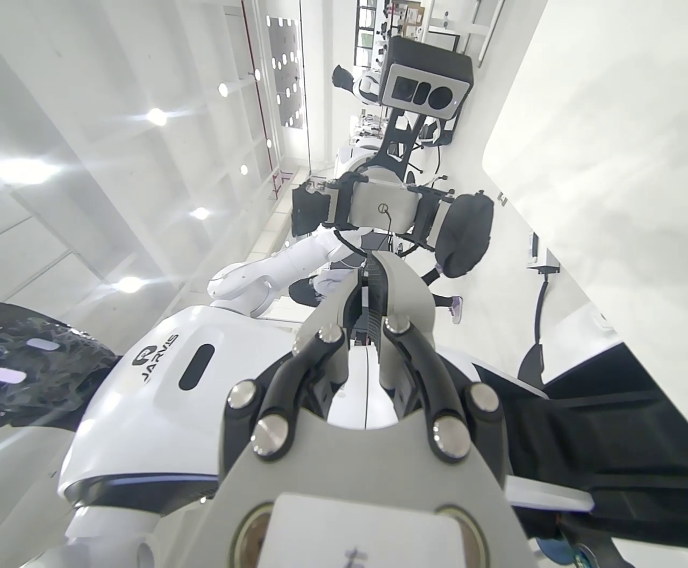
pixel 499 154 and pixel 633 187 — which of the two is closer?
pixel 633 187

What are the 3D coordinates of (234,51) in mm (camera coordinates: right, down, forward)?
(-3001, -4934, 5529)

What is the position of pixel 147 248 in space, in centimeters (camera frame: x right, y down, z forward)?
(-386.6, -29.9, 426.4)

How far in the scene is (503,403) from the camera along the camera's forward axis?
25.42 inches

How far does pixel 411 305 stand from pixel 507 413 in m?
0.747

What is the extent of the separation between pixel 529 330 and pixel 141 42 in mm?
6459

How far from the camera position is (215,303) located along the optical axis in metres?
0.526

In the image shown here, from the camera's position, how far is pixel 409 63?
0.562ft

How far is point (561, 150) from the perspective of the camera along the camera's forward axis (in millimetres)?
371

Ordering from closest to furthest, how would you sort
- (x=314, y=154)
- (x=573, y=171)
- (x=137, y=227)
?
(x=573, y=171)
(x=137, y=227)
(x=314, y=154)

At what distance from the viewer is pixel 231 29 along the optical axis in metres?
5.396

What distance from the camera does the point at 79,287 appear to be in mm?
3684

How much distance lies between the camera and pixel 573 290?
1.046 metres

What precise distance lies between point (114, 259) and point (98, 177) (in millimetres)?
1343

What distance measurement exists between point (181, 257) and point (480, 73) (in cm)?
569.5

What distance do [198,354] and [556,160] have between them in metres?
0.635

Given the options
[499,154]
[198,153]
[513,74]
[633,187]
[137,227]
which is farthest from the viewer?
[198,153]

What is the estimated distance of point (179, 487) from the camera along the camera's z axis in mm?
314

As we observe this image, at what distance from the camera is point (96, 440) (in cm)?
30.3

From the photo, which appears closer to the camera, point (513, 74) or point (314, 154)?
point (513, 74)

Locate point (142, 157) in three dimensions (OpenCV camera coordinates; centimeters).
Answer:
(-375.6, -182.9, 405.6)

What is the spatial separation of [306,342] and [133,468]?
1.326ft

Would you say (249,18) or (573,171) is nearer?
(573,171)
